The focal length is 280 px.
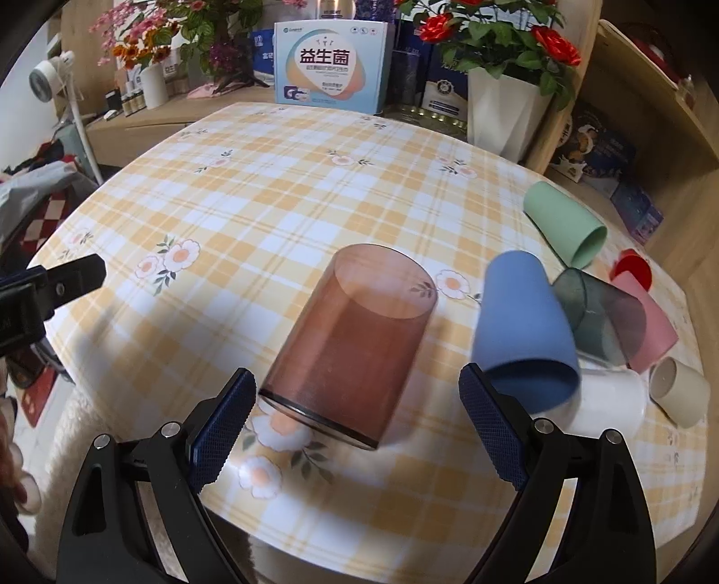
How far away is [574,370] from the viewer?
0.114 m

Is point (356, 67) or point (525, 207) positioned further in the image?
point (356, 67)

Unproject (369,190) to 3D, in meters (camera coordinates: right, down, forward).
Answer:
(0.016, -0.118, 0.290)

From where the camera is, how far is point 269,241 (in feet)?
0.761

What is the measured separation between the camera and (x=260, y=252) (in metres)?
0.223

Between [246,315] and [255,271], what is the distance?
1.59 inches

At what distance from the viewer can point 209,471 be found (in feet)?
0.211

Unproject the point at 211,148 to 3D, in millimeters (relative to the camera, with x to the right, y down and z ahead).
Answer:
(-222, -231, 343)

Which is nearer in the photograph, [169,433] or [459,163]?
[169,433]

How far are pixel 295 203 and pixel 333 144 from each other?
157mm

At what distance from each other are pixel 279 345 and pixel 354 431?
87mm

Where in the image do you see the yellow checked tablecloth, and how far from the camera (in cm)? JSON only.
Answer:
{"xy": [292, 189], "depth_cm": 28.1}

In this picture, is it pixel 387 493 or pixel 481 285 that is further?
pixel 481 285

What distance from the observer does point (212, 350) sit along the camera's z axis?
170 mm

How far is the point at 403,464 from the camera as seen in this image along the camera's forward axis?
140 mm

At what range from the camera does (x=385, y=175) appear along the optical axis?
0.313 meters

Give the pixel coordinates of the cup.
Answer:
(348, 344)

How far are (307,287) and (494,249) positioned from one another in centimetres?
18.9

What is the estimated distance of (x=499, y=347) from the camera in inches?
5.07
